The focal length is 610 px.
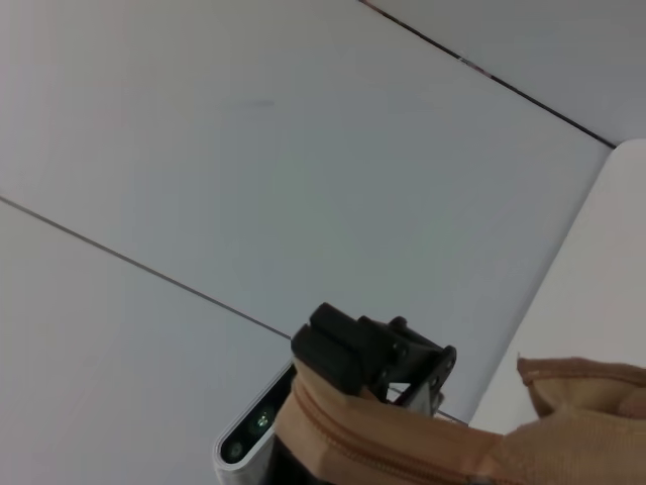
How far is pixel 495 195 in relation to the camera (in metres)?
0.795

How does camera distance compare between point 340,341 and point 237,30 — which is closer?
point 340,341

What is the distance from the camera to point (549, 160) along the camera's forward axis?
803 mm

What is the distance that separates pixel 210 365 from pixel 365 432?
0.617m

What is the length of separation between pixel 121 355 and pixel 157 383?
5.6cm

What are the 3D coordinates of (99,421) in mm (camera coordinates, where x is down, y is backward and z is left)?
(214, -744, 278)

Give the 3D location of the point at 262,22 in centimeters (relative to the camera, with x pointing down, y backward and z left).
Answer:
(-27.1, -75.5, 8.2)

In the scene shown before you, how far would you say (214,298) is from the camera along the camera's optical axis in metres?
0.759

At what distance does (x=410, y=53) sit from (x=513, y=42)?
0.127 metres

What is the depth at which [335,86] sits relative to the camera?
2.520ft

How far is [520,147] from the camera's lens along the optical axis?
79.8 cm

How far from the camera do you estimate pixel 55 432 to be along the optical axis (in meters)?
0.737

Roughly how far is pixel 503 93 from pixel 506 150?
73mm

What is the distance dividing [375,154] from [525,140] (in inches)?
7.78

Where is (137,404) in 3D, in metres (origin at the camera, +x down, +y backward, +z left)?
(0.196, -0.749, 0.234)

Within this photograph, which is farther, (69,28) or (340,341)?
(69,28)

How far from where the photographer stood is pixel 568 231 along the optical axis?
802mm

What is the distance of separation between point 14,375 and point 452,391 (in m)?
0.535

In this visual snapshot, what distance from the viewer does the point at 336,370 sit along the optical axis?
0.553 feet

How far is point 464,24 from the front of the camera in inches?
28.94

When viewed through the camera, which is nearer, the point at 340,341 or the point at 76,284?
the point at 340,341
